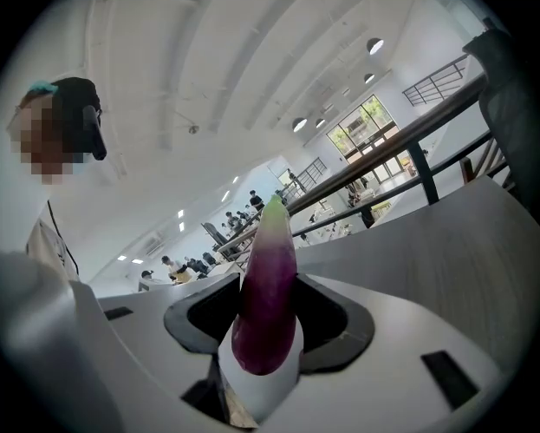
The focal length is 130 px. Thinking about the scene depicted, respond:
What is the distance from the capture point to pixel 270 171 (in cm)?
603.2

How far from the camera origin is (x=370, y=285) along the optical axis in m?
0.333

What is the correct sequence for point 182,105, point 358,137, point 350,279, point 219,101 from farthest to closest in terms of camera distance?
1. point 358,137
2. point 219,101
3. point 182,105
4. point 350,279

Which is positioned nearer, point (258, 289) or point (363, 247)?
point (258, 289)

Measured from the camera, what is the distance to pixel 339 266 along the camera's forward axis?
1.664 ft

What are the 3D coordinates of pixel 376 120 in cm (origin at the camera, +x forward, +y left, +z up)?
(472.9, -573.2, 505.8)

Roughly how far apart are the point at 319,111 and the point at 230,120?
461.6cm

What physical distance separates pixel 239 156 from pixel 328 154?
4.999 metres

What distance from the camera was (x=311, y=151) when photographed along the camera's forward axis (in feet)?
20.530

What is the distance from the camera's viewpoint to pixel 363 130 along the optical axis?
540.3 cm

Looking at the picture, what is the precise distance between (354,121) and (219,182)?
24.942 feet

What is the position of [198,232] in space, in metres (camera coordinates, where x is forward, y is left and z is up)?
(6.745, 3.969, -0.902)

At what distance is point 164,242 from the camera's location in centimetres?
553.8

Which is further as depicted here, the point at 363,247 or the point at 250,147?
the point at 250,147

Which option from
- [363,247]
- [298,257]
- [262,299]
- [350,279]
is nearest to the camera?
[262,299]

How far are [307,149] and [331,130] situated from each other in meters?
1.971

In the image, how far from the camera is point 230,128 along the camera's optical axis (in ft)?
12.418

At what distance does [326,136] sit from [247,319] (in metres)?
8.242

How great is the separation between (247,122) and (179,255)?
7010 mm

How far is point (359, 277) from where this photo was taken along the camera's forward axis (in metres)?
0.393

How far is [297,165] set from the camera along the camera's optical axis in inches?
237.55

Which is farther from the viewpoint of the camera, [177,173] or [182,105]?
[177,173]

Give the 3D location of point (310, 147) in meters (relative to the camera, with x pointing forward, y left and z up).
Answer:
(6.261, -2.184, 3.638)
